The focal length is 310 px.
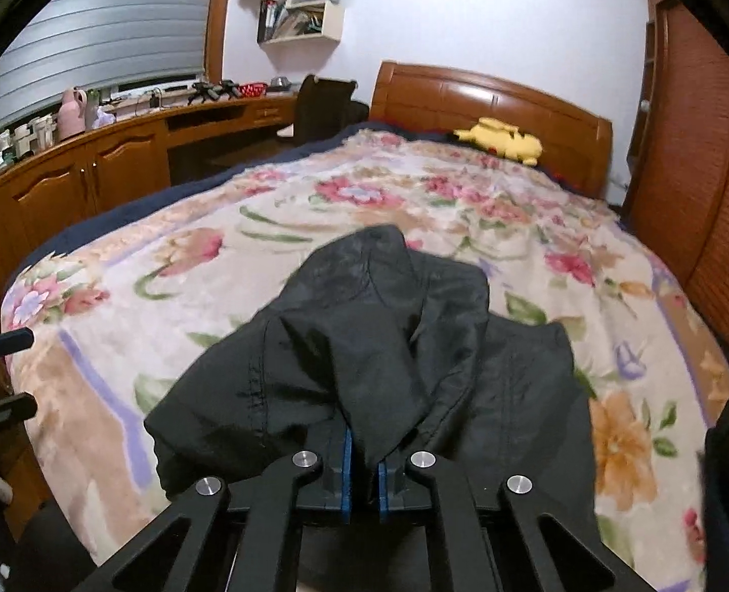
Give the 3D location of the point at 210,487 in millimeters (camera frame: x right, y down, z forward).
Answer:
(-37, 45, 59)

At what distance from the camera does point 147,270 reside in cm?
26.5

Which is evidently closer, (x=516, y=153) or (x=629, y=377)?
(x=629, y=377)

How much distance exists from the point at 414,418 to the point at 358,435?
2.0 centimetres

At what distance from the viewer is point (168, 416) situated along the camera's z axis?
0.353 feet

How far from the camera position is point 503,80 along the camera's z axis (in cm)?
124.3

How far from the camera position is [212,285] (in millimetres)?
261

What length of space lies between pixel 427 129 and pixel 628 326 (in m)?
1.52

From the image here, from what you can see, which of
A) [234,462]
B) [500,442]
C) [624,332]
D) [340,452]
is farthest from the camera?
[624,332]

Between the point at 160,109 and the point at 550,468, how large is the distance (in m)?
1.52

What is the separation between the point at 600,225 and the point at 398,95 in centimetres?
135.8

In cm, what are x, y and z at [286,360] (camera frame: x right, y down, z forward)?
(-3.1, 2.5, 12.0)

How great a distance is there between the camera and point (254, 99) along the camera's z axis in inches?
52.70

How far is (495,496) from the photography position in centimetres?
6.2

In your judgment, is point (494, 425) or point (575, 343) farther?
point (575, 343)

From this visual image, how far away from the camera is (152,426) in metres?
0.10

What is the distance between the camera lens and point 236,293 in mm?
257

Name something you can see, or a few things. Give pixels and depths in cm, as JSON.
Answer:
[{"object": "black jacket", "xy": [375, 359], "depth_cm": 11.3}]
